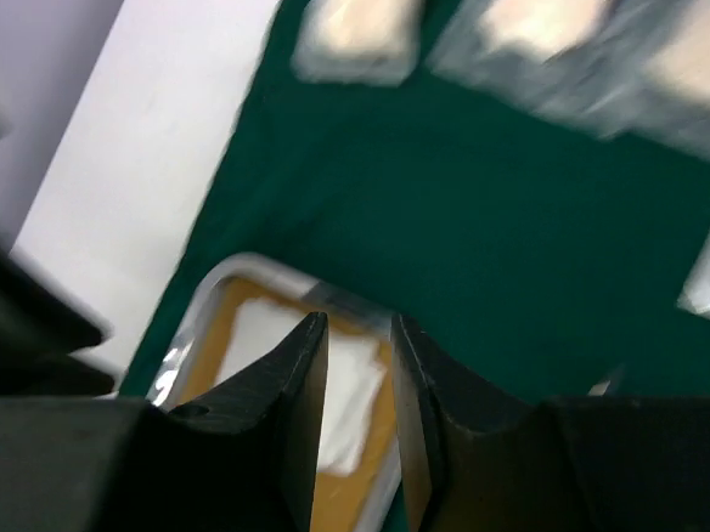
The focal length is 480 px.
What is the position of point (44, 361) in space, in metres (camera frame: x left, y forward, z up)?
(0.130, 0.200, -0.040)

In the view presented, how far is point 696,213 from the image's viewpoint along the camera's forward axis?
0.251 m

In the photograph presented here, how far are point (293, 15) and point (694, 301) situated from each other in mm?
339

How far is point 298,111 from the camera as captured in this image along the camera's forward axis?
35.9 cm

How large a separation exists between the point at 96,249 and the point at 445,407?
42.8cm

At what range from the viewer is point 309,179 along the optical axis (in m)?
0.344

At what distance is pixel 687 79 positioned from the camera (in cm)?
25.4

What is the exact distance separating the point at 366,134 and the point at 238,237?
12.0cm

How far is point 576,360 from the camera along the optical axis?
0.259 m

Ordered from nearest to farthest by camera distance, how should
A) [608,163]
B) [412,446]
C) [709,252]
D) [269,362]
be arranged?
[412,446] → [269,362] → [709,252] → [608,163]

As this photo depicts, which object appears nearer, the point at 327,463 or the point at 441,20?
the point at 327,463

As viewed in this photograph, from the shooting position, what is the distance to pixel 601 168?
0.274 m

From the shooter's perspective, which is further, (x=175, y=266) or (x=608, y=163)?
(x=175, y=266)

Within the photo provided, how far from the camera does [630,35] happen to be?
0.914 ft

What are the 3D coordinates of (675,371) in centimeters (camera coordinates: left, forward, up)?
(-16.3, 24.1, -5.4)

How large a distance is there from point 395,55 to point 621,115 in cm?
15.0

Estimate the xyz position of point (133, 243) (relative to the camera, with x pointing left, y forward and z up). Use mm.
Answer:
(190, 409, 19)

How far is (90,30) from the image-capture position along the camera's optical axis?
0.492m

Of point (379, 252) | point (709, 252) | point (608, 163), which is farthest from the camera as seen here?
point (379, 252)

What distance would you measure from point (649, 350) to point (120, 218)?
1.341 ft

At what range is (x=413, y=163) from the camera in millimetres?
318

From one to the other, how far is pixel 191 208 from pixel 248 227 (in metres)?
0.069

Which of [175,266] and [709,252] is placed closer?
[709,252]
